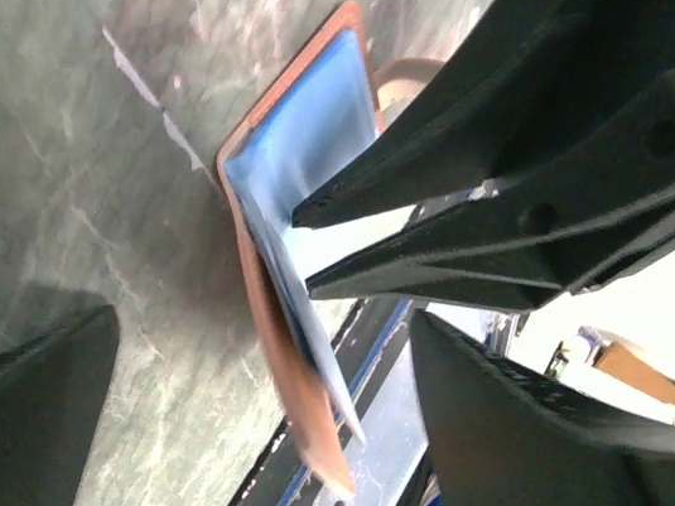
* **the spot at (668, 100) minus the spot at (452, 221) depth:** -0.042 m
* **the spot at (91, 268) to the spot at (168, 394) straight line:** 0.071 m
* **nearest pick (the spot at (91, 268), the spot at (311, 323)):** the spot at (91, 268)
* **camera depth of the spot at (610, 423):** 0.081 m
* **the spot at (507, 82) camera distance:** 0.154 m
